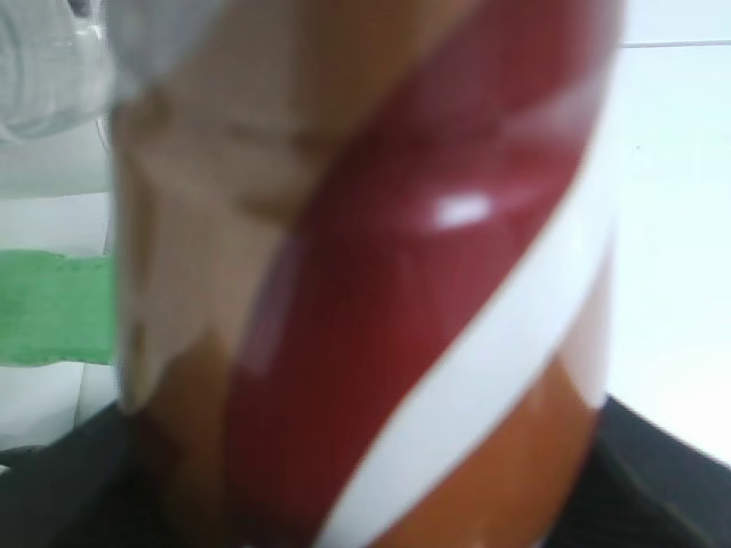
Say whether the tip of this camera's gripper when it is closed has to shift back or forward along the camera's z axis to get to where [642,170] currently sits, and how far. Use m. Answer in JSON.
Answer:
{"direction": "forward", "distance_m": 0.301}

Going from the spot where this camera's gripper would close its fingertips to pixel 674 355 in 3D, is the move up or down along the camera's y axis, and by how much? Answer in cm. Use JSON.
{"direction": "down", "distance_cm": 4.6}

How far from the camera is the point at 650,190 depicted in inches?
16.57

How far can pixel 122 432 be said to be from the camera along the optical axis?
8.0cm

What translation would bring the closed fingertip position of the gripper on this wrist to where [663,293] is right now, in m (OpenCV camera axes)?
(0.214, 0.004, 0.287)

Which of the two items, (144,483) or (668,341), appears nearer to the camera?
(144,483)

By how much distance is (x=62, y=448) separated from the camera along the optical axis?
77 millimetres

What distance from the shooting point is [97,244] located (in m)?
0.39

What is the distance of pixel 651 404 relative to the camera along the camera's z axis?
38.8 cm

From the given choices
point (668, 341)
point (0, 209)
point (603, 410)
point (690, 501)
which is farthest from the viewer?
point (668, 341)

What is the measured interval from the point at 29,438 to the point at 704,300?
0.44m

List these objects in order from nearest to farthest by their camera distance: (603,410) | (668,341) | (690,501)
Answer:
(690,501) → (603,410) → (668,341)

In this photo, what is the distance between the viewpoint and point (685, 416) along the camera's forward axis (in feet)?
1.26

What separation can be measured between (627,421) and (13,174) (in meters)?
0.28

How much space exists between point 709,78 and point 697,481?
46.8 cm

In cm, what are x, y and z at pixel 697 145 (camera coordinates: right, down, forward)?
(24.9, -8.1, 42.7)

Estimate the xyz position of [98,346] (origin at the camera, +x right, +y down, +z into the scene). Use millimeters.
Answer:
(-128, 44, 268)

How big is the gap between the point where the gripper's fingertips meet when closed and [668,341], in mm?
351

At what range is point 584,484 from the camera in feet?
0.23

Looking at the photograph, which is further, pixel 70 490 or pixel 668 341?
pixel 668 341

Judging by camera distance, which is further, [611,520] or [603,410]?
[603,410]

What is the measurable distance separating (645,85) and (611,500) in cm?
44.1

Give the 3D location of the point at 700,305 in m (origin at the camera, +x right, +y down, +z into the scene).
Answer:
(0.238, 0.037, 0.404)

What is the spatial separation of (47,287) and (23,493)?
0.24m

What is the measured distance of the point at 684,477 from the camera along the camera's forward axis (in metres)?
0.07

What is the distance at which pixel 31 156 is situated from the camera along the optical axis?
0.843 feet
